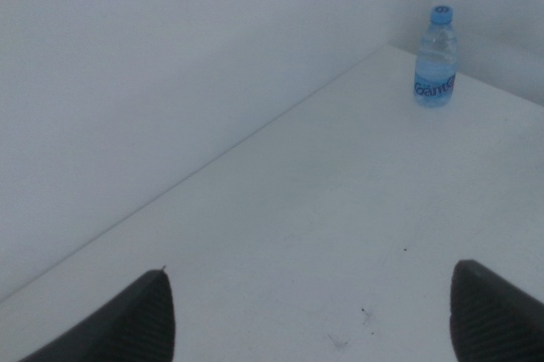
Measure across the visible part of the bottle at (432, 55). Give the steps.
Actual size ~ 6.1 cm
Edges: (417, 54), (457, 58)
Apparent size = sqrt((457 - 417)**2 + (58 - 54)**2) = 40 px
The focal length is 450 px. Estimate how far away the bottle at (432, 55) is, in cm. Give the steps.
Distance from the camera = focal length * actual size / apparent size = 450 * 6.1 / 40 = 68.6 cm
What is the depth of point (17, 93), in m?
0.493
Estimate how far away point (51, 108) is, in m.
0.527
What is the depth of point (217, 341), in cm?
54.1
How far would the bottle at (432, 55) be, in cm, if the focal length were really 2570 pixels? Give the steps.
Distance from the camera = focal length * actual size / apparent size = 2570 * 6.1 / 40 = 391.9 cm
